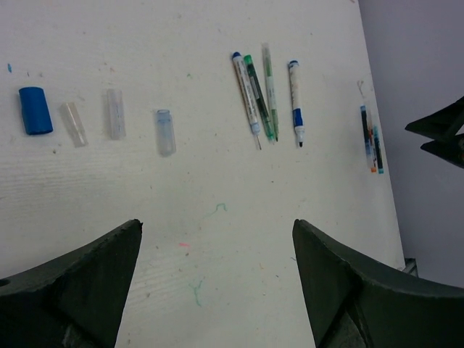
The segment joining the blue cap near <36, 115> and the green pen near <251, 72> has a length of 25.6cm.
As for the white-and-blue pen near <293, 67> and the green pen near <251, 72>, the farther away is the white-and-blue pen.
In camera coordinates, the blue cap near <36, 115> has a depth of 19.4cm.
